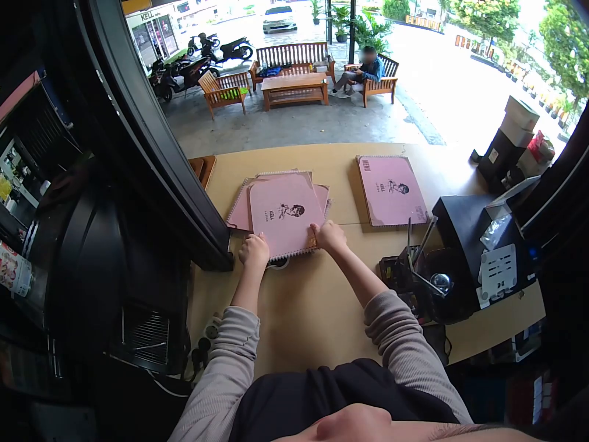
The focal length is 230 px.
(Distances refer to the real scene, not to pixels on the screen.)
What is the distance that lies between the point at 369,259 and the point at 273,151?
58.4 cm

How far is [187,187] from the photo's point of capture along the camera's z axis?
0.444m

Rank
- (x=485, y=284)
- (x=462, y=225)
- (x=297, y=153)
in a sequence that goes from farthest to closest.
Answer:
(x=297, y=153) → (x=462, y=225) → (x=485, y=284)

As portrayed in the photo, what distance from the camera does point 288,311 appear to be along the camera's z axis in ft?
1.865

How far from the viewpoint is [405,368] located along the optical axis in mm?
256

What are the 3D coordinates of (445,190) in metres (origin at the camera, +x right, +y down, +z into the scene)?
(0.580, -0.123, 0.728)

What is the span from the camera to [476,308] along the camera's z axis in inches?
16.75

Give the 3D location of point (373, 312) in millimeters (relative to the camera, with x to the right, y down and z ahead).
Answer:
(154, 181, 401)

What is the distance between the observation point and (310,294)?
1.944 feet

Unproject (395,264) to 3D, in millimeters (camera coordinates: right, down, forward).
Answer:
(287, 122, 592)

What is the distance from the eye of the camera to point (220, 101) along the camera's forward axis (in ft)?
10.504

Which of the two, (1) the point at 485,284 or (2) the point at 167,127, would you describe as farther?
(1) the point at 485,284

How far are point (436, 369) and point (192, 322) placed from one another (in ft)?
1.963

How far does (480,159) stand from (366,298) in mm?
923

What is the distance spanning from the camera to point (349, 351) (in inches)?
19.49

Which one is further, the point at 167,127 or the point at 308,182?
the point at 308,182

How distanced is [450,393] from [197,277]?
68.5 cm

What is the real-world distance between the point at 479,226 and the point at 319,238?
1.762 ft

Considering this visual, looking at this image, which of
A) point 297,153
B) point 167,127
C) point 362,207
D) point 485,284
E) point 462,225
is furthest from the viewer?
point 297,153

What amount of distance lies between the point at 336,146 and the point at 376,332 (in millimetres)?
736

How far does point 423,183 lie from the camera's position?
76.0cm

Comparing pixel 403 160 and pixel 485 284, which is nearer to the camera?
pixel 485 284

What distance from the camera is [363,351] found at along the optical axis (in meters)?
0.493
